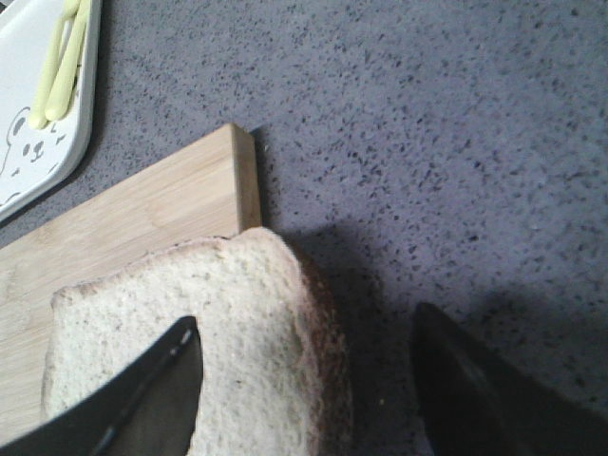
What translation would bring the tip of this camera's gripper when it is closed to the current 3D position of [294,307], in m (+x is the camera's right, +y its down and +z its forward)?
(-0.005, -0.004, 0.029)

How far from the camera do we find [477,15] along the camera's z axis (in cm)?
18.6

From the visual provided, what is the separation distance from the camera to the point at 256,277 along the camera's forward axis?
156 millimetres

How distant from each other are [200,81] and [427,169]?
0.518 ft

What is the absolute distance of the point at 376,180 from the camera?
18.5cm

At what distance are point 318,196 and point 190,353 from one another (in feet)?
0.360

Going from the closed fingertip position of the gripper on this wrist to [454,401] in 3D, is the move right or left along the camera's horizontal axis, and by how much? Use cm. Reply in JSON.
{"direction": "right", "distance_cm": 2.5}

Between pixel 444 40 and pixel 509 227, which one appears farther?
pixel 444 40

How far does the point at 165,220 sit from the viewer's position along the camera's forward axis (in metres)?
0.221

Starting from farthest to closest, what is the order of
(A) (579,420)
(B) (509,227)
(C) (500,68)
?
1. (C) (500,68)
2. (B) (509,227)
3. (A) (579,420)

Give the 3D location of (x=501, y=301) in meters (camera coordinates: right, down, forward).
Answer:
(0.062, 0.026, 0.145)

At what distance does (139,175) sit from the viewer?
24.5 cm

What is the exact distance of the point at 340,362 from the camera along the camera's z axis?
0.461ft

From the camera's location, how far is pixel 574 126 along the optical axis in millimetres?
151

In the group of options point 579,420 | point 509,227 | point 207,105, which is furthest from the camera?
point 207,105

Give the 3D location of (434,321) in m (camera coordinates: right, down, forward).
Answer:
(0.029, 0.023, 0.103)

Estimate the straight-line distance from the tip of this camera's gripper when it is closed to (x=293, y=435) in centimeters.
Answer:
3.3

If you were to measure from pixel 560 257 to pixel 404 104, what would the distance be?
0.277 ft

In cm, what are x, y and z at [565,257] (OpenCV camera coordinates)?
(7.8, 1.2, 14.0)

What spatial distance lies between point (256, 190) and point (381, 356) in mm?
92

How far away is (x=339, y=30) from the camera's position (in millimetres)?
225

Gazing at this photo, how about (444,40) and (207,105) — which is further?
(207,105)

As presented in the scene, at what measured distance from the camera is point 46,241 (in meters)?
0.273

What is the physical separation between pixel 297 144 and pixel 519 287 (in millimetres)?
113

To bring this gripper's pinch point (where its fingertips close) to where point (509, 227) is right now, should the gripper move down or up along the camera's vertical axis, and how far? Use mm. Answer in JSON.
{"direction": "up", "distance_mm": 29}
